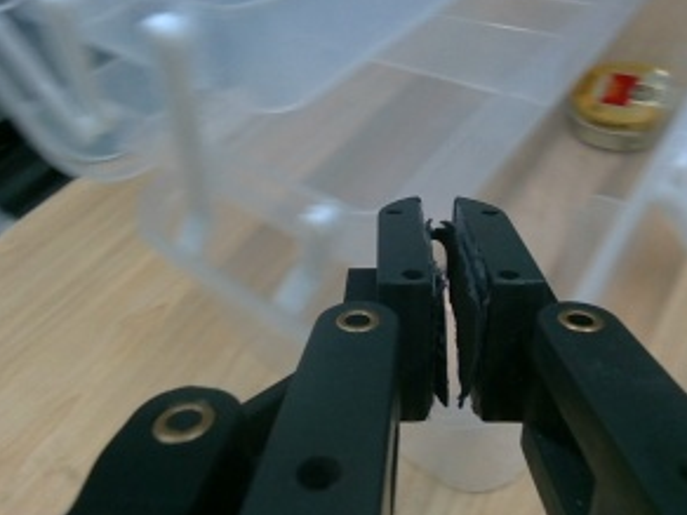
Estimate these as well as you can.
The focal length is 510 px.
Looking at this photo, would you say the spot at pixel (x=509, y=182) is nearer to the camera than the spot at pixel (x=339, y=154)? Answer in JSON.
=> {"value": true}
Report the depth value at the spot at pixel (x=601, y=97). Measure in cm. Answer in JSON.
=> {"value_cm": 31.6}
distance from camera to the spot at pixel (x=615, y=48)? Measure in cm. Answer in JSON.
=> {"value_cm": 39.2}
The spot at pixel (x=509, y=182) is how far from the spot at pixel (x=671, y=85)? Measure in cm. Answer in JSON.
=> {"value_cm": 12.3}
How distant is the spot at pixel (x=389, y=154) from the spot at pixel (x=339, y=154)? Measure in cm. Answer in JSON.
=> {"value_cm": 3.8}
